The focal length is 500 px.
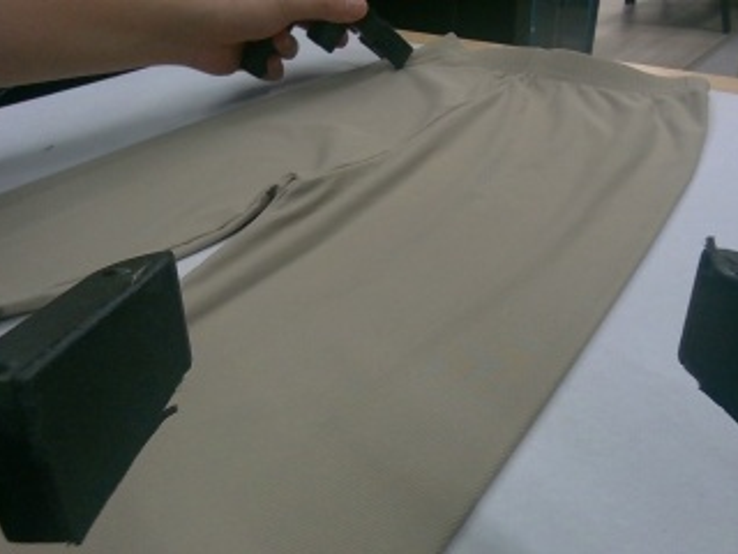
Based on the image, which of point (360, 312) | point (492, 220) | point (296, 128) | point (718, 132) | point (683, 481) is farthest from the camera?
point (296, 128)

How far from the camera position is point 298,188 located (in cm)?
29.5

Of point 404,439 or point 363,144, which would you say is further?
point 363,144

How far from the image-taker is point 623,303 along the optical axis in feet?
0.66

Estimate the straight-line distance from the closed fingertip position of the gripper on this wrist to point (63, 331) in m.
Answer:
0.07

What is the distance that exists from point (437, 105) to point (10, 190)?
31.0 cm

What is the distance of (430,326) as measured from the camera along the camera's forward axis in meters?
0.21

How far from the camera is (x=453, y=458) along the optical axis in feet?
0.52

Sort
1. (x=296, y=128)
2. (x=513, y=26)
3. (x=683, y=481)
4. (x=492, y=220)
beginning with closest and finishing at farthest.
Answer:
(x=683, y=481), (x=492, y=220), (x=296, y=128), (x=513, y=26)

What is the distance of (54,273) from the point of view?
0.879 feet

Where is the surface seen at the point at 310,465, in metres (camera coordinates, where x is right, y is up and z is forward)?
(-0.019, -0.061, 0.164)

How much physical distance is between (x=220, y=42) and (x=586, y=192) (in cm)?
30.5

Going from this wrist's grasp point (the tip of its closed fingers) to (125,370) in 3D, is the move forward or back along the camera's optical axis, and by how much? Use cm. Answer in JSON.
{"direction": "back", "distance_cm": 3.9}

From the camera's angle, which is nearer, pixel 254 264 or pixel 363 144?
pixel 254 264

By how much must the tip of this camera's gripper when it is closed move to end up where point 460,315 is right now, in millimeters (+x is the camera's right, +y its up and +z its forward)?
(23, -10, 98)

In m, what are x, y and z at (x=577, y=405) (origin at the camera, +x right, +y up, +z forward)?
(0.072, -0.044, 0.167)

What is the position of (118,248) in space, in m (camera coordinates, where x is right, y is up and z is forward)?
(-0.136, 0.016, 0.280)

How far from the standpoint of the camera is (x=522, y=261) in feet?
0.76

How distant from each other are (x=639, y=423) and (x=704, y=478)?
0.02 meters

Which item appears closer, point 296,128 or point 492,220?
point 492,220

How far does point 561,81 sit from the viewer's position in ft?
1.34

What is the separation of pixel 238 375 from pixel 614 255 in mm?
174

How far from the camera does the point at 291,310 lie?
22.4cm

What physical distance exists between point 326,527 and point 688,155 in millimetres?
291

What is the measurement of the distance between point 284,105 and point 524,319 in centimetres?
30.9

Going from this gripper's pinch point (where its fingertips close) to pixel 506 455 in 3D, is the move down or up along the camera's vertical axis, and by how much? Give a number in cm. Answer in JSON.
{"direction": "down", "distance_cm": 5.0}

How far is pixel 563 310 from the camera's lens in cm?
20.3
